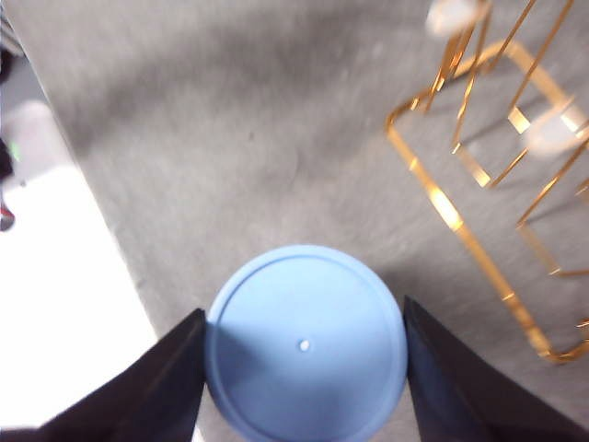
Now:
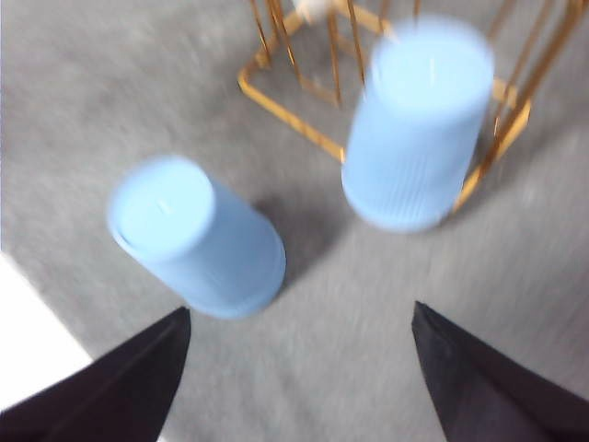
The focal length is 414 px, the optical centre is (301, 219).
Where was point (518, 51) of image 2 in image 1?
out of view
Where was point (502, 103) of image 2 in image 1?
out of view
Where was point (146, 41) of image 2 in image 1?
[297, 39]
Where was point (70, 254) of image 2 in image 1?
[174, 254]
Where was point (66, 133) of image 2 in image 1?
[194, 121]
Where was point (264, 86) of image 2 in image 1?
[413, 135]
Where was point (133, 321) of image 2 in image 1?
hidden
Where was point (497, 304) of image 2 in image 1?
out of view
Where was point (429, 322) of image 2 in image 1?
on the gripper
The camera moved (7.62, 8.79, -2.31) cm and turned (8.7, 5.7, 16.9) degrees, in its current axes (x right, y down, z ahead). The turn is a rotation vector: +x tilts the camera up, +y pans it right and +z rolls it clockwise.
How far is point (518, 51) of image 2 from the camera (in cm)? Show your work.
Same point in image 1: out of view, so can't triangulate
Estimated depth: about 35.4 cm
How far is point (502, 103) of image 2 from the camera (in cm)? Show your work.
Same point in image 1: out of view, so can't triangulate
Estimated depth: about 33.4 cm
